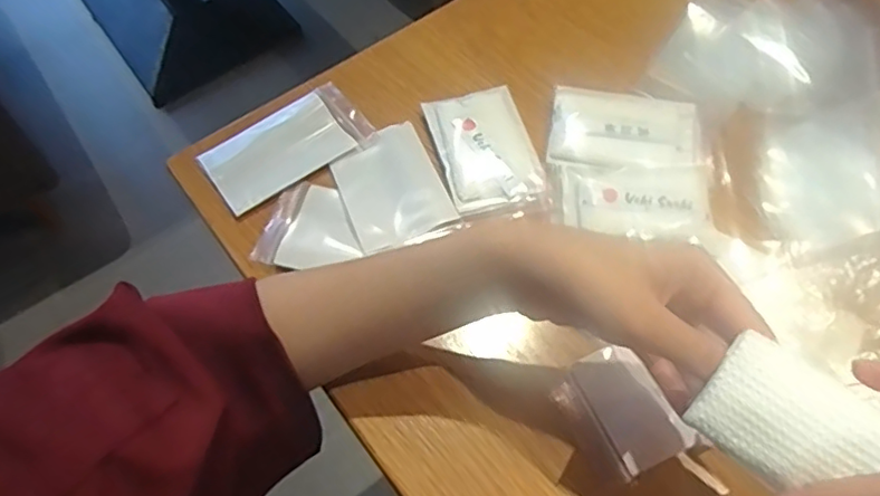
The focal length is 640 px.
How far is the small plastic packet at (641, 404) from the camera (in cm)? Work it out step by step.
Edge pixels: (578, 360), (659, 463)
True span ≈ 7.3 cm
Span in pixels = √((659 − 578)² + (463 − 360)²) = 131 px
Distance = focal length × true span ÷ span in pixels = 640 × 7.3 ÷ 131 = 35.7 cm
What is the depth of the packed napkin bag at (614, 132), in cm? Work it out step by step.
Edge pixels: (550, 126), (700, 136)
True span ≈ 10.6 cm
Span in pixels = √((700 − 550)² + (136 − 126)²) = 150 px
Distance = focal length × true span ÷ span in pixels = 640 × 10.6 ÷ 150 = 45.2 cm
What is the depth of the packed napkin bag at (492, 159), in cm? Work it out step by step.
Edge pixels: (473, 92), (516, 216)
True span ≈ 9.2 cm
Span in pixels = √((516 − 473)² + (216 − 92)²) = 131 px
Distance = focal length × true span ÷ span in pixels = 640 × 9.2 ÷ 131 = 44.9 cm
